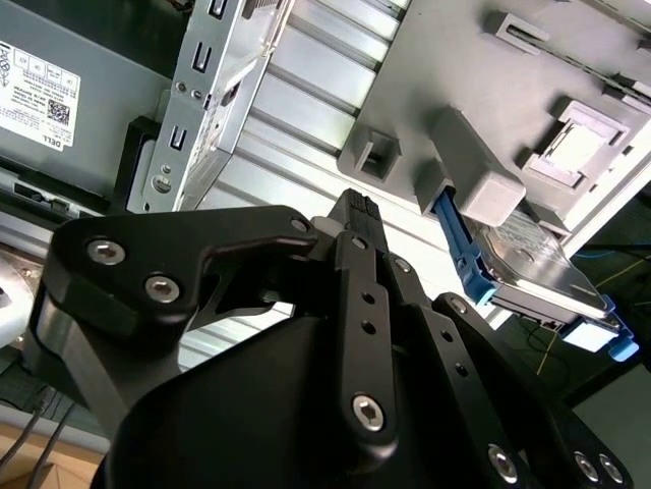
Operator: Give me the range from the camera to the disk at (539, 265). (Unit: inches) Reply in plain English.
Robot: About 10.7 inches.
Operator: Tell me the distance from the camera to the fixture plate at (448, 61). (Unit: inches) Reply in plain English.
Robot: That's 12.3 inches.
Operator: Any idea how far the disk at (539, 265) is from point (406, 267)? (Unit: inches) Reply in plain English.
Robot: Straight line: 7.3 inches.
